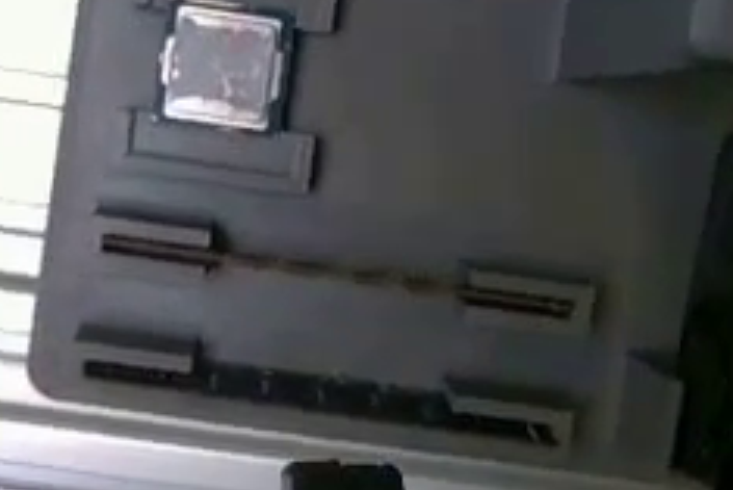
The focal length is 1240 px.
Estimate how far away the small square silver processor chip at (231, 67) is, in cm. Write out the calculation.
True size ≈ 3.6 cm
Endpoints: (160, 58), (284, 74)
Size in the image = √((284 - 160)² + (74 - 58)²) = 125 px
Depth = focal length · true size / size in the image = 1240 · 3.6 / 125 = 35.7 cm
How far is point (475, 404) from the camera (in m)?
0.35
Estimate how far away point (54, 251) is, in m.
0.37
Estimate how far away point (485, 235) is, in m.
0.37
